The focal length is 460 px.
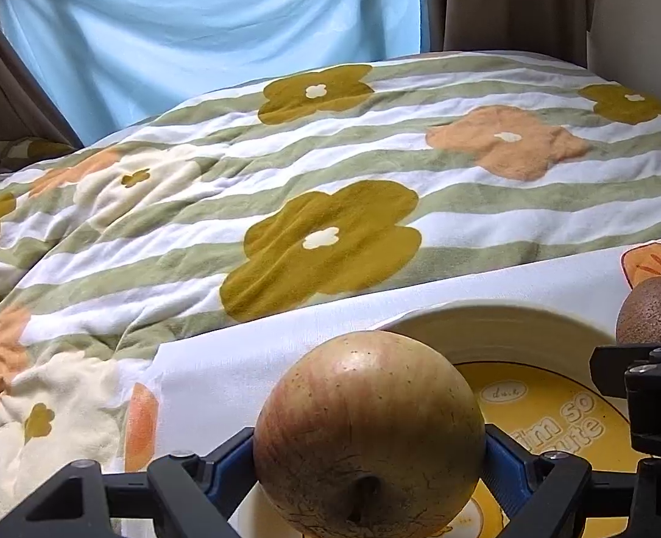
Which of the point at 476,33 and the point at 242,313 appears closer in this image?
the point at 242,313

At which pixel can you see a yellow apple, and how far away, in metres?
(371,445), 0.104 metres

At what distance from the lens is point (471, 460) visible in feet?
0.363

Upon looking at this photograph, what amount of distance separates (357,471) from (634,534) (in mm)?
69

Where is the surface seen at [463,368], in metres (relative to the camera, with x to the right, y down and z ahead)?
(0.064, 0.047, 0.209)

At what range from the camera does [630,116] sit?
0.782 meters

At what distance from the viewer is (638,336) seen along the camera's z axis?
0.133 meters

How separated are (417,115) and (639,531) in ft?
2.900

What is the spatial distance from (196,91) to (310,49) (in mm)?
380

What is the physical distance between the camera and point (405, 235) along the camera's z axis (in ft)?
1.864

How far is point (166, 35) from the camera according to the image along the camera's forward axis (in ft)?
3.982

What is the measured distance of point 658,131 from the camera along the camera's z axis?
713 mm

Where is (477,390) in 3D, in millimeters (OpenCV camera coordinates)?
(69, 57, 201)

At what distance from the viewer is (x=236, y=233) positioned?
0.679 meters

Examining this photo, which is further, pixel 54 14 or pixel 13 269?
pixel 54 14

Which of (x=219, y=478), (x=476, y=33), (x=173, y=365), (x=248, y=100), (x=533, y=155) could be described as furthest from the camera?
(x=476, y=33)

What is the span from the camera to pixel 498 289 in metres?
0.258

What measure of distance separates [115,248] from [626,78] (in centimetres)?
139.7
